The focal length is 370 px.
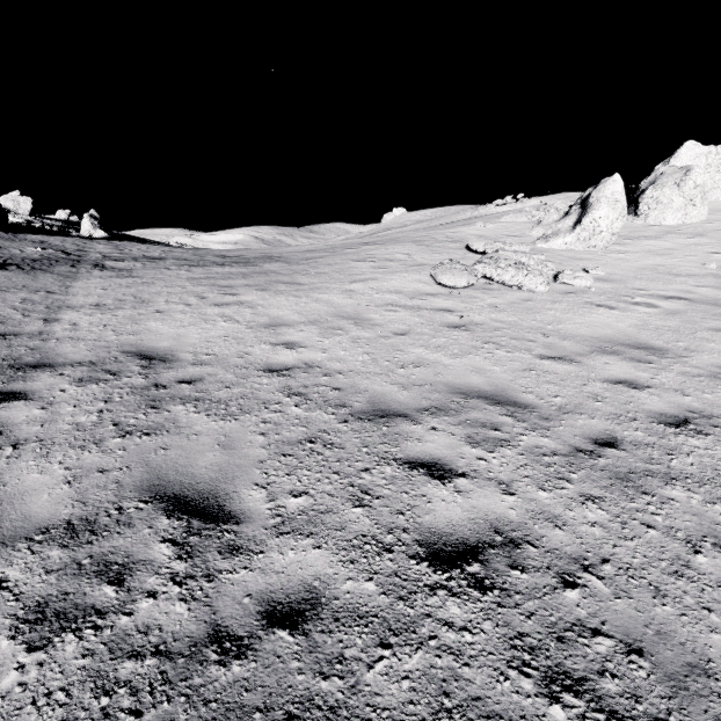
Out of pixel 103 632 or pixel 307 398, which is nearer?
pixel 103 632

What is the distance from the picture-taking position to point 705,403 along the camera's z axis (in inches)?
215

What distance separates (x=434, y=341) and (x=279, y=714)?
6169 mm

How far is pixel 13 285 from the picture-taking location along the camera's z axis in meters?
11.2

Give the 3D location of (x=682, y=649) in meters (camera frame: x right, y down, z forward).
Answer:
(2.13, 1.91, 2.43)

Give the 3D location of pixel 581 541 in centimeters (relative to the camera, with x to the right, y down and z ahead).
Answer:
(193, 158, 321)

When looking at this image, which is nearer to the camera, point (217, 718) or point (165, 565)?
point (217, 718)

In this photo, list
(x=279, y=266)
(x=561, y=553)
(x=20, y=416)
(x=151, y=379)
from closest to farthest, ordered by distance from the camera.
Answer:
1. (x=561, y=553)
2. (x=20, y=416)
3. (x=151, y=379)
4. (x=279, y=266)

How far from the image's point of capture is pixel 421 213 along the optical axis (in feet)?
223

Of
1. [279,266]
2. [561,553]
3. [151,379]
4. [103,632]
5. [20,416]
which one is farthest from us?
[279,266]

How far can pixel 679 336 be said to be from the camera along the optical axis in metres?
7.71

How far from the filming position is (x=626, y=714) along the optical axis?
2086mm

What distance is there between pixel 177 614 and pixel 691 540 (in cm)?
425

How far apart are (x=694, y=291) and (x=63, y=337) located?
50.8 ft

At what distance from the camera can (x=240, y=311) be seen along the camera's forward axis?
9005 mm

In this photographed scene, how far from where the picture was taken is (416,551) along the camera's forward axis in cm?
306

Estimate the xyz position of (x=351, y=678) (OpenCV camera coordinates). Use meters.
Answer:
(-0.05, 1.90, 2.20)

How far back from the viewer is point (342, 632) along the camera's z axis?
2454 mm

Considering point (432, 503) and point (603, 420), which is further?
point (603, 420)

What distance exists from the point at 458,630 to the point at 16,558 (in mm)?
3345

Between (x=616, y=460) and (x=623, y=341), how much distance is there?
441cm

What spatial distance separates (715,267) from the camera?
1155cm

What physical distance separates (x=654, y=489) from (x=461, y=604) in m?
2.64
